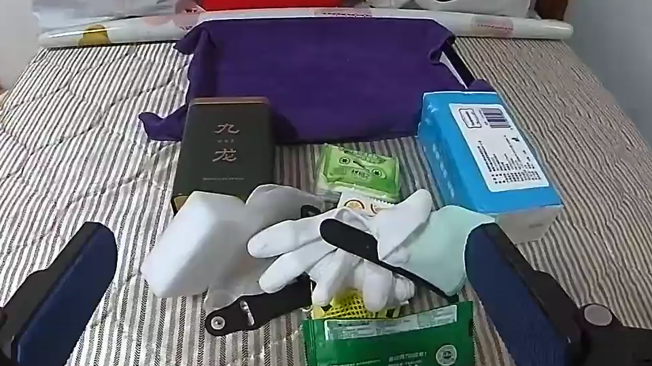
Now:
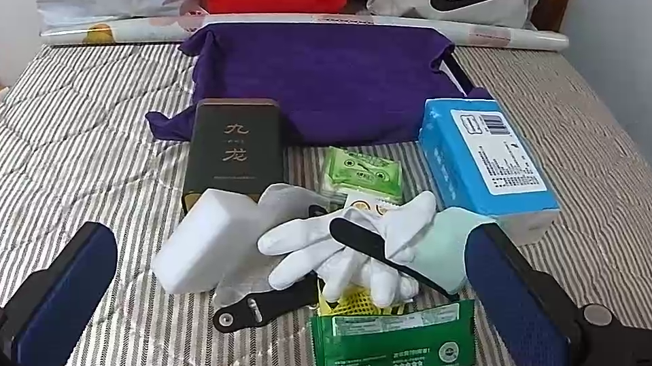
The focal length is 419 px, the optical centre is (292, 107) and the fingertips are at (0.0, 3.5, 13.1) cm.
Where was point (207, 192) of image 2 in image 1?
[194, 194]
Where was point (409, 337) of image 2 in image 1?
[405, 340]
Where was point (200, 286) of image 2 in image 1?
[191, 290]
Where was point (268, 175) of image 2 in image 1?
[258, 175]
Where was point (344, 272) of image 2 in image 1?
[335, 275]
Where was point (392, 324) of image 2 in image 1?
[387, 327]
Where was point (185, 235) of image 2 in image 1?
[173, 238]
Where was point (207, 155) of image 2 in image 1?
[197, 155]
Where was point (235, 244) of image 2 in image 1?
[225, 246]
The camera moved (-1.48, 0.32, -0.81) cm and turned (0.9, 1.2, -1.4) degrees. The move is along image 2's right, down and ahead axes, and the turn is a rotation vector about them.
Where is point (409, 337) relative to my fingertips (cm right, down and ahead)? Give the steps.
Same point in image 1: (405, 340)
Lens distortion: too large to triangulate
Depth ≈ 25.9 cm
Right of the camera ≈ 8.4 cm
Down from the camera ≈ 16.5 cm
From the fingertips = (right, down, depth) - fingertips = (8.4, 16.5, 25.9) - (0.0, 3.5, 13.1) = (8.4, 13.0, 12.8) cm
Between the fingers? no
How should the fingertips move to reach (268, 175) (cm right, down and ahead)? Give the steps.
Same point in image 1: (258, 175)
Lens distortion: small
Without the rotation = (258, 175) rotated by (-0.9, -1.2, 1.4) degrees = (247, 181)
Parallax in x = 247 - 268 = -21 px
Pixels from centre = 247 - 292 = -45 px
Depth = (focal length * move right - pixels from centre * move ahead) / parallax = (419 * (-1.48) - (-45) * (-0.81)) / (-21) = (-620.12 - 36.45) / (-21) = -656.57 / (-21) = 31.3 cm
Right of the camera = (x - centre x) * depth / focal length = (268 - 292) * 31.3 / 419 = -1.8 cm
Down from the camera = (y - centre y) * depth / focal length = (175 - 107) * 31.3 / 419 = 5.1 cm
From the fingertips = (right, down, depth) - fingertips = (-1.8, 5.1, 31.3) - (0.0, 3.5, 13.1) = (-1.8, 1.6, 18.2) cm
Between the fingers? no
